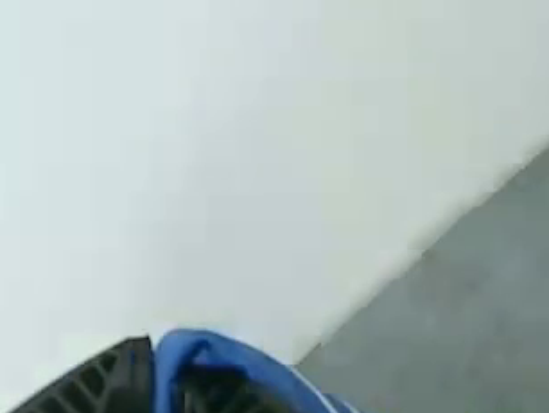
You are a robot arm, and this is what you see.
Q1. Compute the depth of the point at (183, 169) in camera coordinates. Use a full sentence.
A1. Relative to the camera, the point at (183, 169) sits at a depth of 20.0 in.

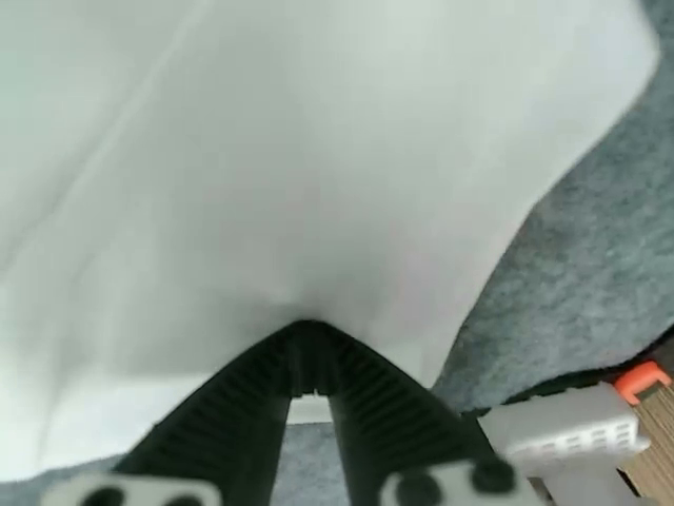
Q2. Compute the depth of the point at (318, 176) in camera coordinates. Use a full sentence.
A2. Relative to the camera, the point at (318, 176) sits at a depth of 3.6 in.

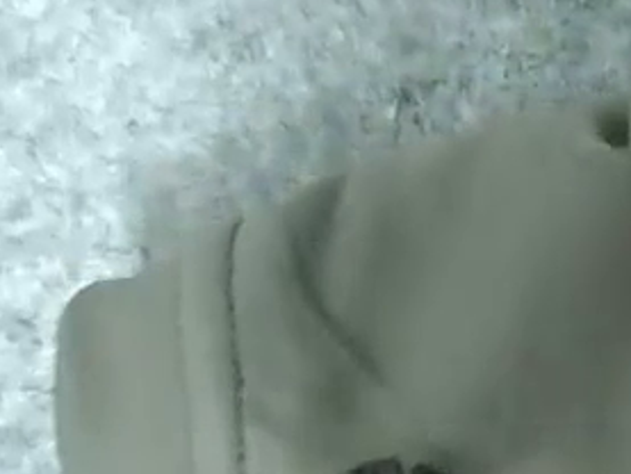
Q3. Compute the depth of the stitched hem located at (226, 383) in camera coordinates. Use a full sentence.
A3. Relative to the camera, the stitched hem located at (226, 383) sits at a depth of 6.1 in.

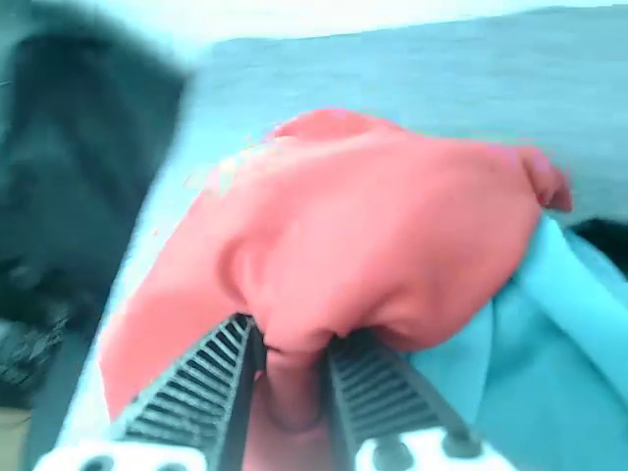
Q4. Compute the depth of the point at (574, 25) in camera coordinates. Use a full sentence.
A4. Relative to the camera, the point at (574, 25) sits at a depth of 15.1 in.

